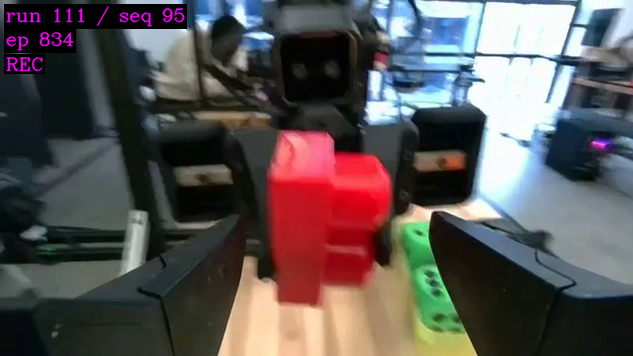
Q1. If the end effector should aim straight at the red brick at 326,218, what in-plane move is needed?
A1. Left 0.7 centimeters; up 0.7 centimeters

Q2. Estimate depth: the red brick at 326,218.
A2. Approx. 10.4 centimeters

